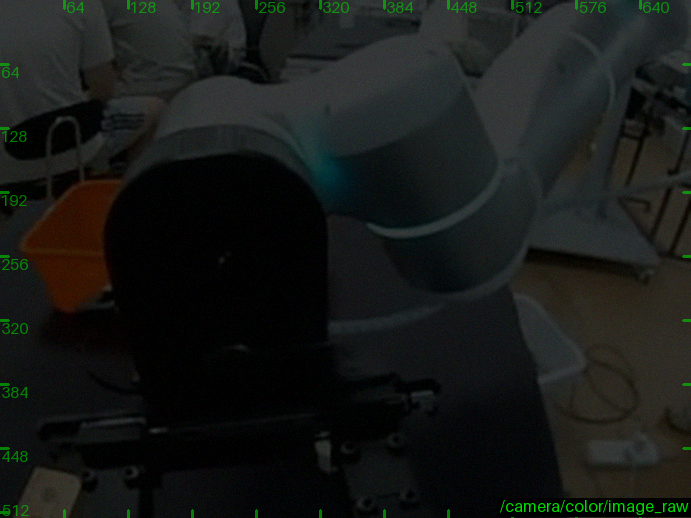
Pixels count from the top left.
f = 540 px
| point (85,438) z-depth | 15 cm |
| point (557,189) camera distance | 254 cm |
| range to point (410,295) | 59 cm |
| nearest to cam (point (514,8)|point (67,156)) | point (67,156) |
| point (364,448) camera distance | 16 cm |
